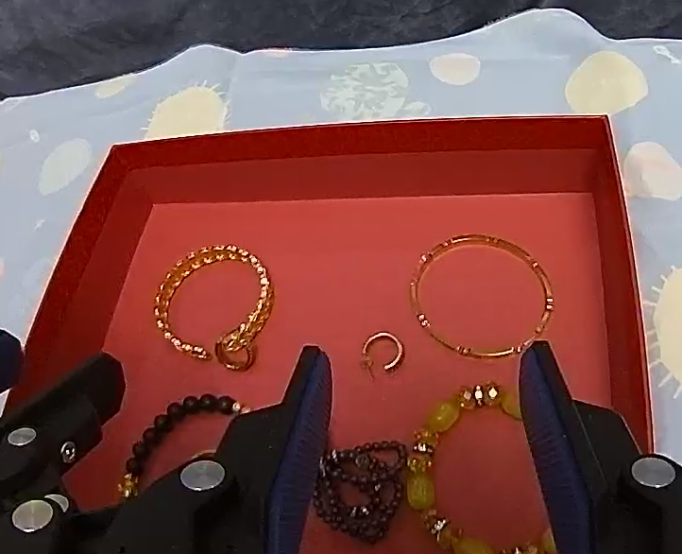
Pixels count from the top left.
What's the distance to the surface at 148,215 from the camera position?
Roughly 31.3 centimeters
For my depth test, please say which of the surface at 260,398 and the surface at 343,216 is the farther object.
The surface at 343,216
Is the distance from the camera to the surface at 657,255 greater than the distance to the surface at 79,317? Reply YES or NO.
NO
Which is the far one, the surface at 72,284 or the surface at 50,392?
The surface at 72,284
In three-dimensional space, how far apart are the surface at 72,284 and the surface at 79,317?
Roughly 1.7 centimeters
